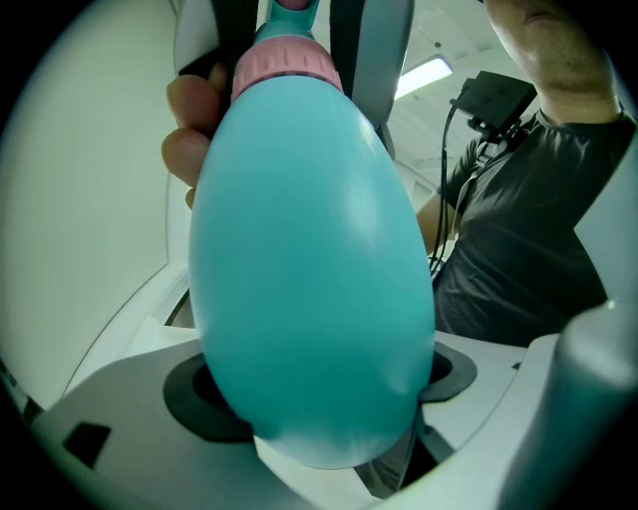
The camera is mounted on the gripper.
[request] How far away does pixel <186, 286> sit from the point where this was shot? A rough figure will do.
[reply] The camera sees pixel <186, 286> at a depth of 4 ft.
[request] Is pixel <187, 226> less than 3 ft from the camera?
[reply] Nope.
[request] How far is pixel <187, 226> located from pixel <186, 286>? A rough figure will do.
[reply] Taking depth into account, pixel <187, 226> and pixel <186, 286> are 2 ft apart.
